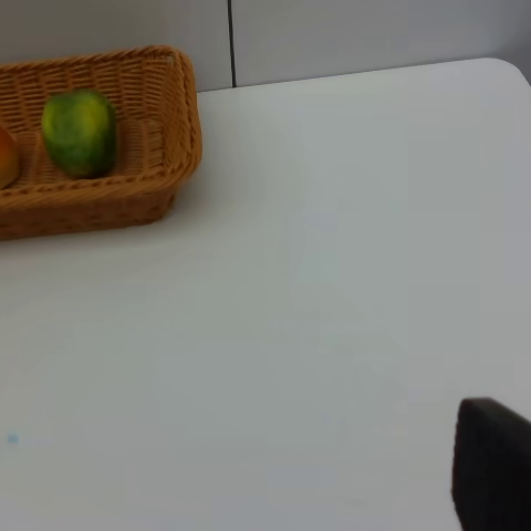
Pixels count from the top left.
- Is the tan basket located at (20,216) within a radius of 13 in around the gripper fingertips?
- No
